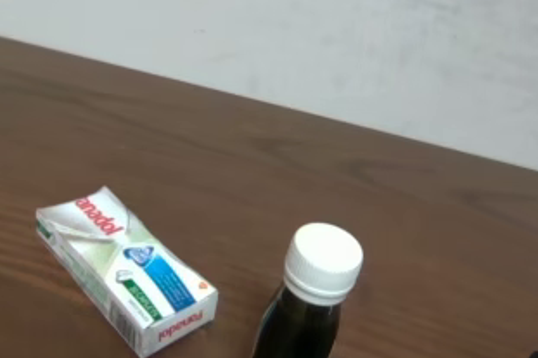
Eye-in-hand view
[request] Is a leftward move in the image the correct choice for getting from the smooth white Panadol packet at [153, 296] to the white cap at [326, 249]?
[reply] no
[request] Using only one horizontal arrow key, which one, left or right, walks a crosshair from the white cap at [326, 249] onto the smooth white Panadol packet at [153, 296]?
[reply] left
